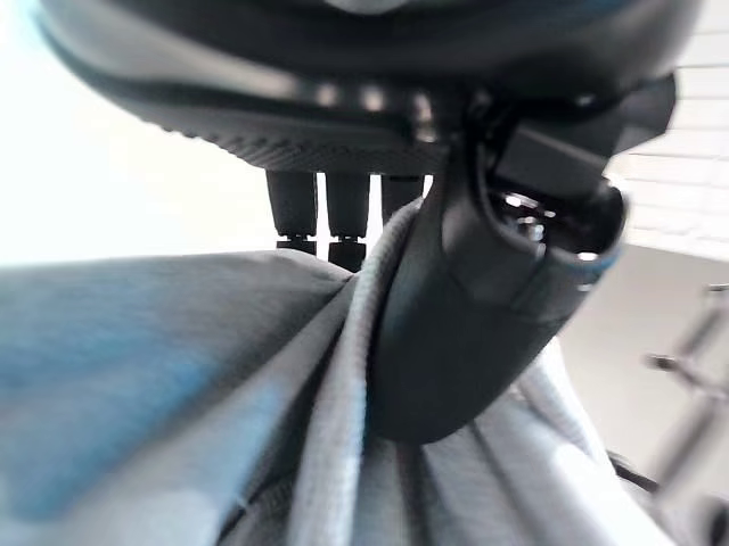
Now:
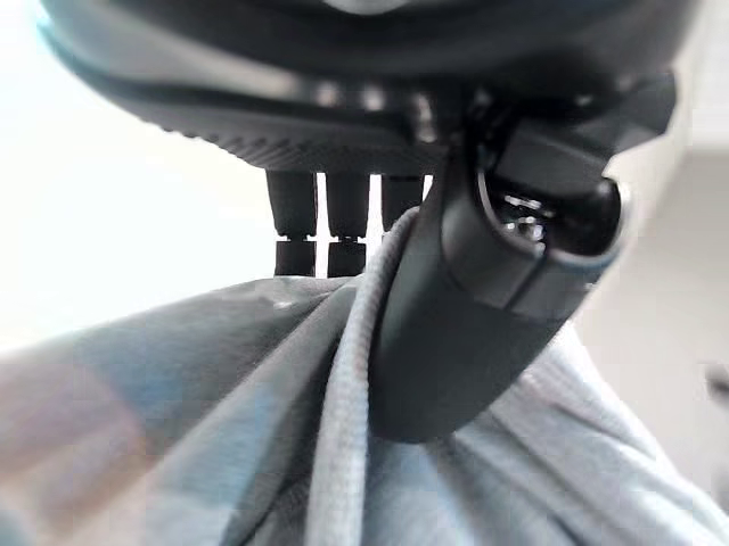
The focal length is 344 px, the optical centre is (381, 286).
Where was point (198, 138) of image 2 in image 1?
on the gripper
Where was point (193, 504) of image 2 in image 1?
moved
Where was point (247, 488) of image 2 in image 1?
moved
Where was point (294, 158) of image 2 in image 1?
on the gripper
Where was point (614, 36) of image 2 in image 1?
on the gripper
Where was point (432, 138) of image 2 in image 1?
on the gripper
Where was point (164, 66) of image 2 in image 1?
on the gripper
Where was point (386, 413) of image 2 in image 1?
on the gripper
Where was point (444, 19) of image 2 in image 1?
on the gripper
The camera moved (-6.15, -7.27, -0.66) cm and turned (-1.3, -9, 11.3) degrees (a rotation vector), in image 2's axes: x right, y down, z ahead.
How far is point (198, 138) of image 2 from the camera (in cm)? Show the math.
In image 1: it moves with the camera, so can't triangulate
Estimated depth ≈ 6.6 cm
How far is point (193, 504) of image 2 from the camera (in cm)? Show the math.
In image 1: it moved, so can't triangulate
Estimated depth ≈ 6.2 cm
